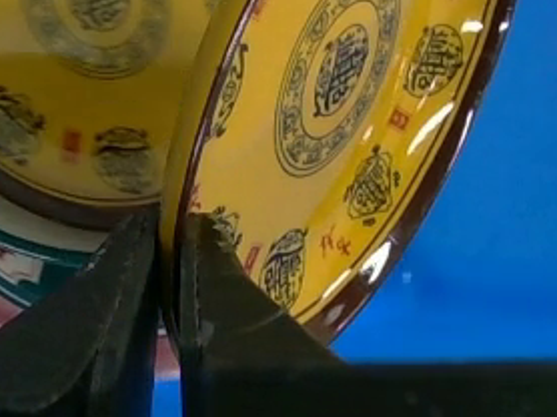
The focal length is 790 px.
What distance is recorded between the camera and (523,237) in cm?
35.0

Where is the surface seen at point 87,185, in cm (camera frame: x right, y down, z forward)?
(-5.9, -0.7, 23.6)

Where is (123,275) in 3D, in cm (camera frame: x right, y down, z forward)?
(-2.1, 0.9, 10.7)

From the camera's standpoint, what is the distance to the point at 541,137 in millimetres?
336

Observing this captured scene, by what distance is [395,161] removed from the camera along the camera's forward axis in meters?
0.231

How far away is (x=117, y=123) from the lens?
245 millimetres

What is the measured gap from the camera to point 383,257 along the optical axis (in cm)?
23.3

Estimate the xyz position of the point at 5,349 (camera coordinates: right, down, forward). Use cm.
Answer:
(-2.9, 1.5, 8.1)

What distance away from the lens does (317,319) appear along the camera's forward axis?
0.220m

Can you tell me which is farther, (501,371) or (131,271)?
(131,271)

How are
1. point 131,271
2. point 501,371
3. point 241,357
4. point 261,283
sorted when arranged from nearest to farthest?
point 501,371 → point 241,357 → point 131,271 → point 261,283

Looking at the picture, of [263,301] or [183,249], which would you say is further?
[183,249]

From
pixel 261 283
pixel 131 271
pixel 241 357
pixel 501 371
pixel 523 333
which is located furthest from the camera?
pixel 523 333

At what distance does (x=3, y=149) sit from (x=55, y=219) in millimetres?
25

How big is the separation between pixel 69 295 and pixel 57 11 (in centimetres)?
16.0

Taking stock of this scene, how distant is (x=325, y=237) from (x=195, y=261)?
11.1 cm

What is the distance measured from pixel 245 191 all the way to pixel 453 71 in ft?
0.285

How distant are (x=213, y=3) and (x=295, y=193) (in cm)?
10.2

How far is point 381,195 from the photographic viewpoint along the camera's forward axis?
231 mm

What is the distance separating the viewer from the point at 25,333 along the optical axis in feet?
0.283

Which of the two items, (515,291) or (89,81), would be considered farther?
(515,291)

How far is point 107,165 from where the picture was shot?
0.241 metres
